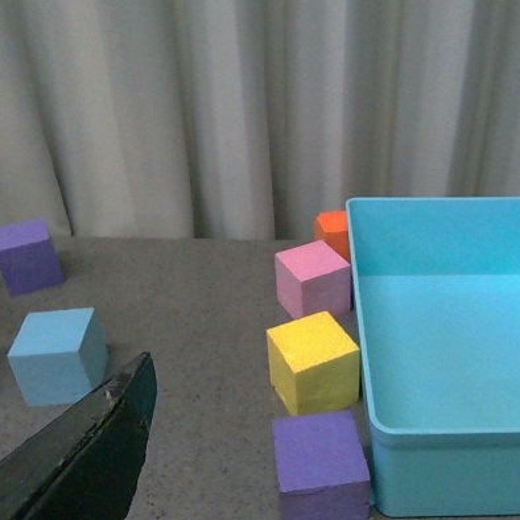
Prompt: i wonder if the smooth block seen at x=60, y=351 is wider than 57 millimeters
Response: Yes

